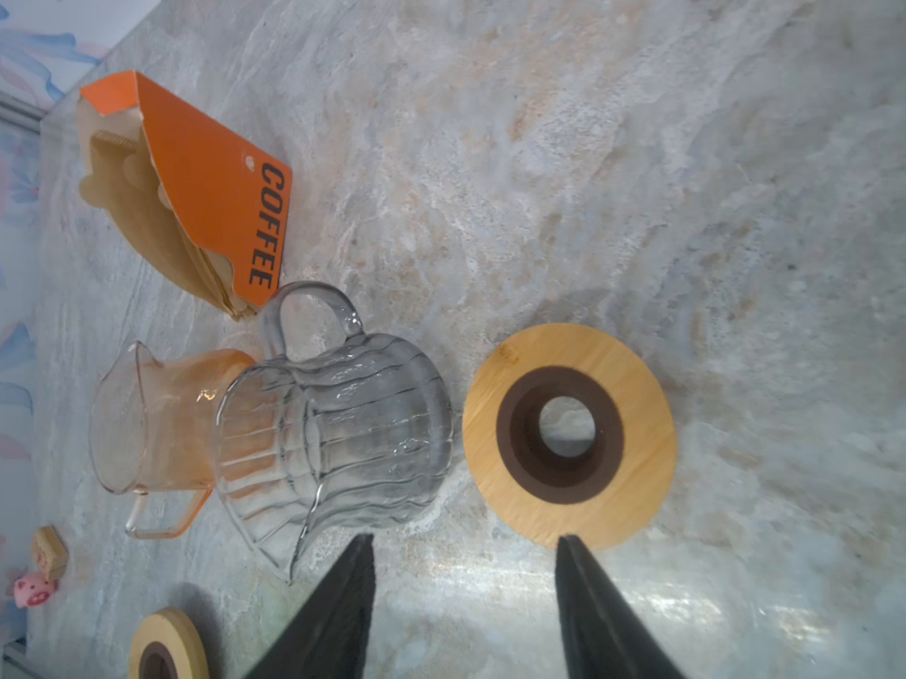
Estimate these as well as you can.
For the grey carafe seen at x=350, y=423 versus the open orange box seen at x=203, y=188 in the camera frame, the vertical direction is down.
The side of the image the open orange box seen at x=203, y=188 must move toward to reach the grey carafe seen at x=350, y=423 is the right.
